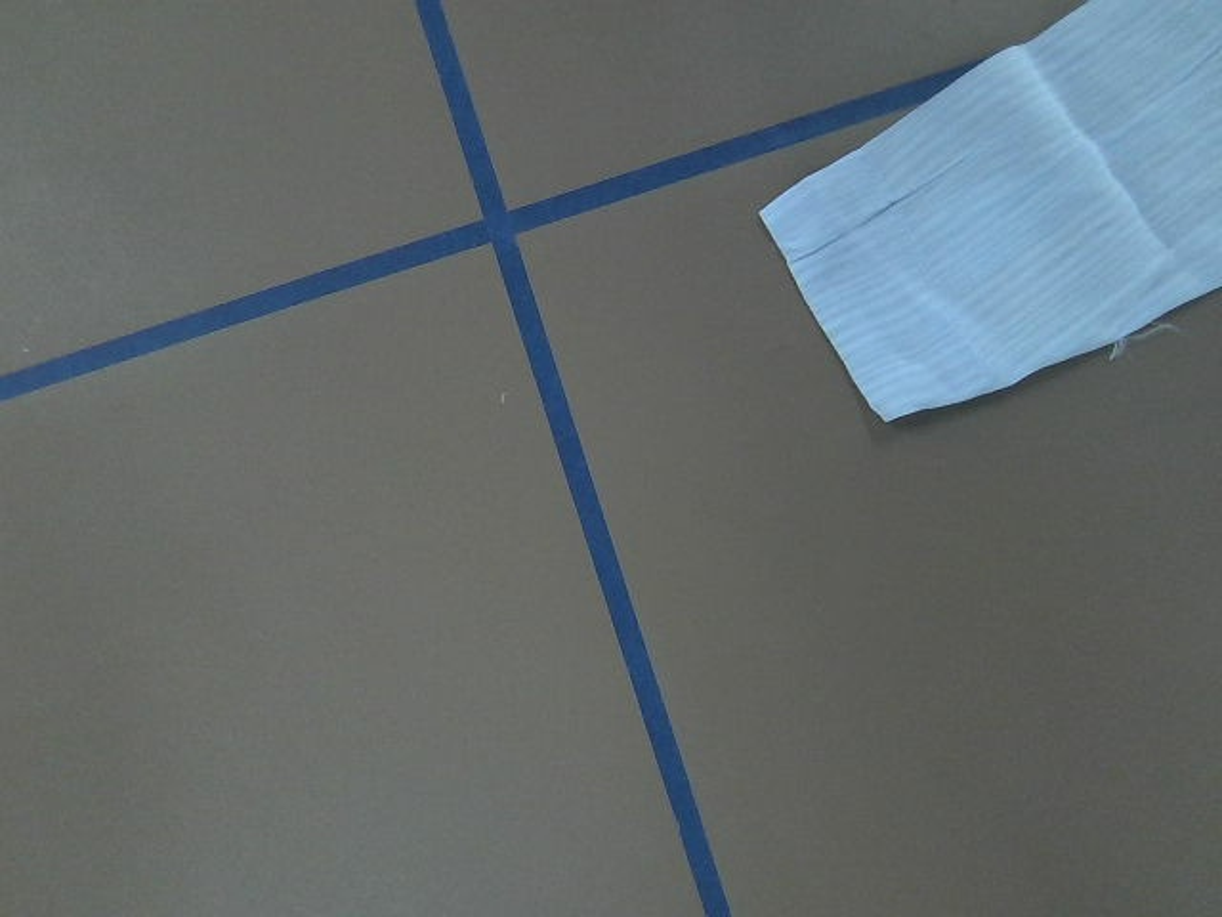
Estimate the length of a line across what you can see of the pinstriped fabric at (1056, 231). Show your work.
Physical size ≈ 12.3 cm
Opposite edges: (972, 72), (1114, 340)
Apparent size = √((1114 − 972)² + (340 − 72)²) = 303 px
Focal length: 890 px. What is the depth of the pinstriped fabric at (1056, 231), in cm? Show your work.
Depth = focal length × physical size ÷ apparent size = 890 × 12.3 ÷ 303 = 36.1 cm
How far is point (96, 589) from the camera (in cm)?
36.7
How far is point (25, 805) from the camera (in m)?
0.369
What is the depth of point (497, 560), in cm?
36.5
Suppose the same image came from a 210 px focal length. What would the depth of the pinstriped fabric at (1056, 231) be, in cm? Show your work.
Depth = focal length × physical size ÷ apparent size = 210 × 12.3 ÷ 303 = 8.5 cm
